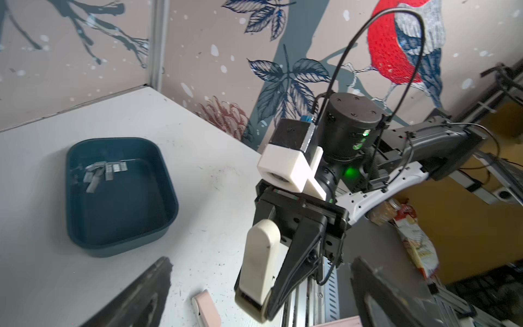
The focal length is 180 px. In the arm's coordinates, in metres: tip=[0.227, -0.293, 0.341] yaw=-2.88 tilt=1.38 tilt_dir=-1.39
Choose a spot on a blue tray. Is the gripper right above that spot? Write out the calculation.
Blue tray: pixel (120, 217)
Where the gripper would land: below the image
Error right in the image ≈ -0.176 m
Error up in the image ≈ 0.188 m
Image right, in the arm's axes = (cos(yaw), sin(yaw)) = (cos(-2.88), sin(-2.88)) = (-0.966, -0.259)
Image up, in the arm's axes = (-sin(yaw), cos(yaw)) = (0.259, -0.966)
Move = error right × image right + error up × image up = -0.176 × (-0.966, -0.259) + 0.188 × (0.259, -0.966) = (0.219, -0.136) m
New position = tip + move = (0.227, -0.293) + (0.219, -0.136) = (0.446, -0.429) m
Length of the move = √(0.219² + (-0.136)²) = 0.258 m
Lined up (within 0.02 m)? 0.258 ≥ 0.02, so no
